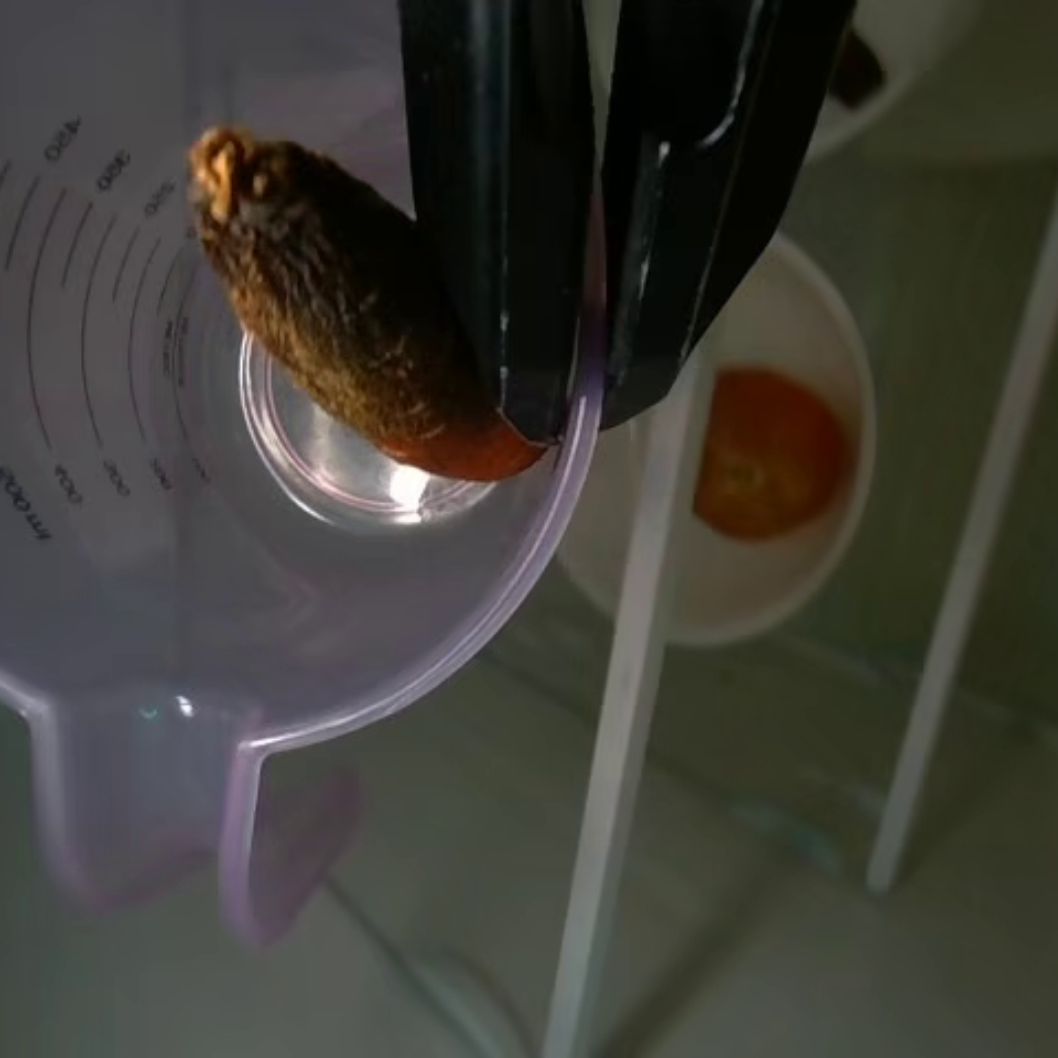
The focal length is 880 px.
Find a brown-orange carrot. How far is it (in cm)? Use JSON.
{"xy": [336, 298], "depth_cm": 8.4}
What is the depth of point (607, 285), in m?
0.08
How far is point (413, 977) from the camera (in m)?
0.28
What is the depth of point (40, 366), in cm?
13.7
